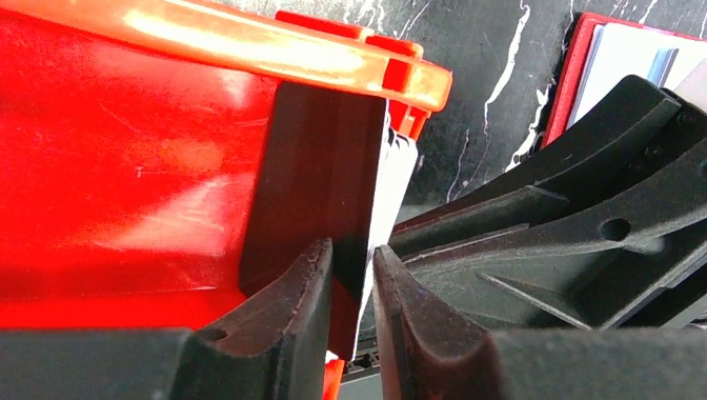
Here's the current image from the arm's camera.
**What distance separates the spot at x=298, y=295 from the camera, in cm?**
10cm

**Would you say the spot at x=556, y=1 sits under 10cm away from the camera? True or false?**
false

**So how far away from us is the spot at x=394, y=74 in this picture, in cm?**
11cm

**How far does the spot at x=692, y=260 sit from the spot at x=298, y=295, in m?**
0.13m

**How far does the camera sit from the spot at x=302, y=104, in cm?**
15cm

